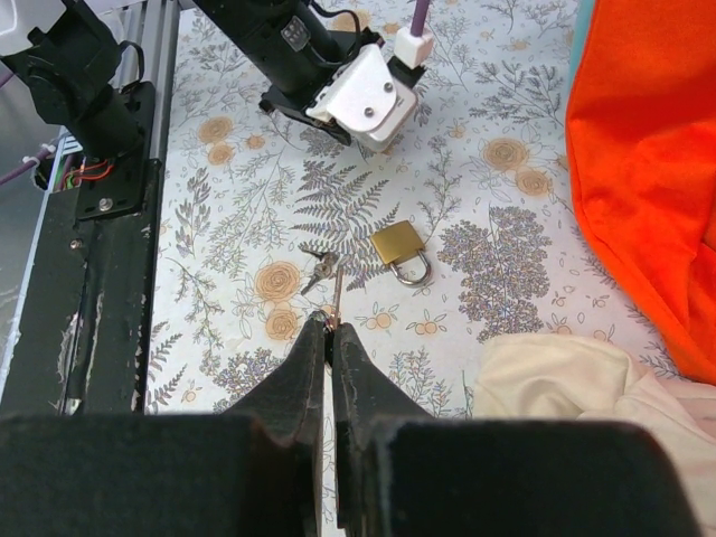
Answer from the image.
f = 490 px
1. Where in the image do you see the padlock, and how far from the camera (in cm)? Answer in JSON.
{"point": [401, 246], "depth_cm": 40.0}
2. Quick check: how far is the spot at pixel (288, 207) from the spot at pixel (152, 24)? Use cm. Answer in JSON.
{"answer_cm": 40.3}
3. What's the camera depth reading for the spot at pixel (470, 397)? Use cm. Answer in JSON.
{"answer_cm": 34.4}
